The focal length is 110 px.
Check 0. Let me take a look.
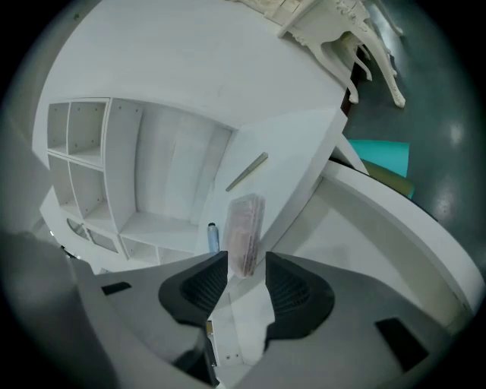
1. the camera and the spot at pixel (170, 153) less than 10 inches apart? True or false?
False
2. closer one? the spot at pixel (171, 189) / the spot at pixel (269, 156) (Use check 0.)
The spot at pixel (269, 156)
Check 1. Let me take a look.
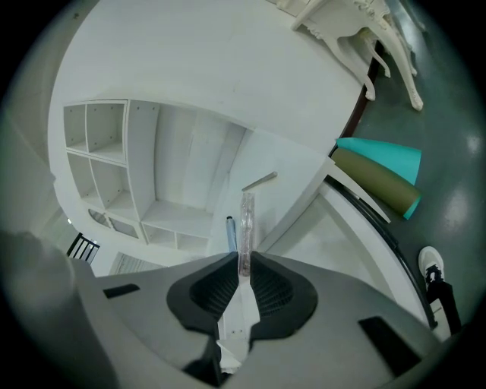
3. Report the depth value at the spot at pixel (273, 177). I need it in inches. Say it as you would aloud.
Seven inches
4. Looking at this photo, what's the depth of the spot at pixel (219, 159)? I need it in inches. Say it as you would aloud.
Twenty-seven inches
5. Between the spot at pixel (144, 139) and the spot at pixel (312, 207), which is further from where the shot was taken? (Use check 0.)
The spot at pixel (144, 139)
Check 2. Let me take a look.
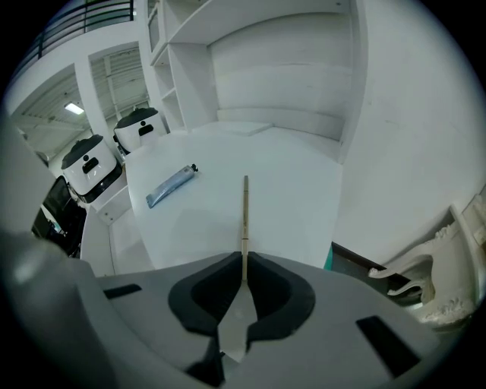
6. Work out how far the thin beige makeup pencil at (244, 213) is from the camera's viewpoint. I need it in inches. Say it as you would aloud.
Six inches
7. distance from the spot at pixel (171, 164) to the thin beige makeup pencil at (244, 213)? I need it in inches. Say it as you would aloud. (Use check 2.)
Ten inches
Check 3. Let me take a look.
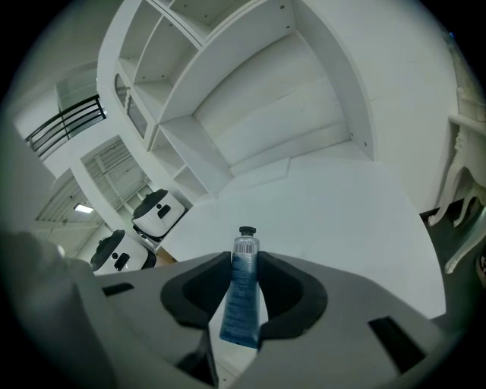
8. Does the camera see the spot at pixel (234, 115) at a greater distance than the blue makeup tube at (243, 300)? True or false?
True
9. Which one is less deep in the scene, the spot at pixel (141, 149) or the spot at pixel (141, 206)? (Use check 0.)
The spot at pixel (141, 149)
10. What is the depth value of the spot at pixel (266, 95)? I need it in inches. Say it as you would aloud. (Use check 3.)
Sixteen inches
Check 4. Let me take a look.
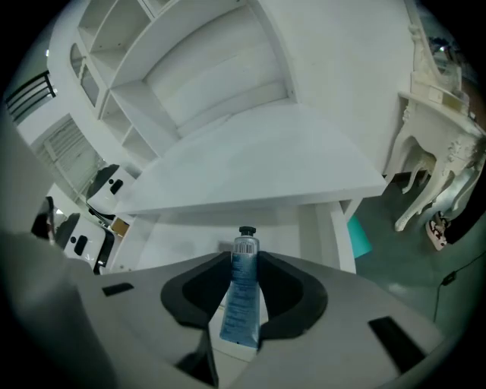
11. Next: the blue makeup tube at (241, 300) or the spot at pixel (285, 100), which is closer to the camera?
The blue makeup tube at (241, 300)
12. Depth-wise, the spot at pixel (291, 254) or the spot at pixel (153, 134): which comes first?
The spot at pixel (291, 254)
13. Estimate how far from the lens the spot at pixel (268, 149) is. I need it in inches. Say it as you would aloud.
Six inches
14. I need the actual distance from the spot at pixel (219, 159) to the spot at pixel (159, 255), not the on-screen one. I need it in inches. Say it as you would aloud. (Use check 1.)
Sixty-six inches
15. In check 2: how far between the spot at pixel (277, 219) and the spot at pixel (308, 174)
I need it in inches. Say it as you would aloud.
Five inches
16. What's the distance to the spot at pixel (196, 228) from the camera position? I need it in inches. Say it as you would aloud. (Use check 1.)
Thirty inches
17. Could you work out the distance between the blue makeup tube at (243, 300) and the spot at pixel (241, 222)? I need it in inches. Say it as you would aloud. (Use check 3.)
Ten inches
